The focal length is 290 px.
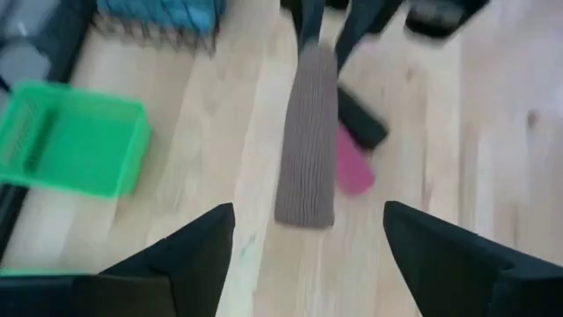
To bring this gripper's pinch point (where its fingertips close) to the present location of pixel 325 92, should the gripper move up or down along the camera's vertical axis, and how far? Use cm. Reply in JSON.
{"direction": "up", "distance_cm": 5.7}

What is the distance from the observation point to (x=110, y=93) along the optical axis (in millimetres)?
381

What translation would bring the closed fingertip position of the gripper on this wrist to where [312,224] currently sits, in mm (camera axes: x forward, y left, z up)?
(35, -5, -12)

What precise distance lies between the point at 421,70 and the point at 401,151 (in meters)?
0.126

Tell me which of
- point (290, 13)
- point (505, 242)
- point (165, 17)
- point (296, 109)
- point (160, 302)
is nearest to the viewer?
point (160, 302)

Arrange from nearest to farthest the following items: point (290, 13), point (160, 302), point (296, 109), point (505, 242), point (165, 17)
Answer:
point (160, 302) → point (296, 109) → point (290, 13) → point (505, 242) → point (165, 17)

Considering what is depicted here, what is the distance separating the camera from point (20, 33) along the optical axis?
1.257 feet

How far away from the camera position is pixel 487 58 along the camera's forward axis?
0.407m

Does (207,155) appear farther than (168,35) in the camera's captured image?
No

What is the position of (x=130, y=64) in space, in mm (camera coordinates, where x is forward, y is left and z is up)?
(391, 212, 134)

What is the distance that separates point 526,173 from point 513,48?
18.6 cm

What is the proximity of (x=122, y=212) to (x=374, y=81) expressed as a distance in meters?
0.369

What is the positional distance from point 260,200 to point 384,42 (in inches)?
11.26

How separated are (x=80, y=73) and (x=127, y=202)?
0.643 feet

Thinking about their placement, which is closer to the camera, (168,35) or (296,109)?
(296,109)

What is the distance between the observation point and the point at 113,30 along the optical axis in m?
0.401

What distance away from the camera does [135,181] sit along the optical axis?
1.125 feet

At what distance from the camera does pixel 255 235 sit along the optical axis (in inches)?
13.49

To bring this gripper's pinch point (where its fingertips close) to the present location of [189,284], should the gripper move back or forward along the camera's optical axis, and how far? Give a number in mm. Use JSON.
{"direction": "back", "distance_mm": 42}

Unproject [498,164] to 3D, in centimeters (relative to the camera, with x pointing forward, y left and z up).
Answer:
(37.1, -28.2, -0.3)

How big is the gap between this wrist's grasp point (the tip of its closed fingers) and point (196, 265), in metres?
0.050

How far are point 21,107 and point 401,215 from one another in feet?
1.365

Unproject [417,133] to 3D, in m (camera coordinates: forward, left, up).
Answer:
(0.378, -0.178, 0.038)

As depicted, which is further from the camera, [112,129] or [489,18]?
[489,18]

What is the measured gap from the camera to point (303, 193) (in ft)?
0.475

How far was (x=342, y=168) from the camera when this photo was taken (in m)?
0.331

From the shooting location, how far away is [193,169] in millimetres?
360
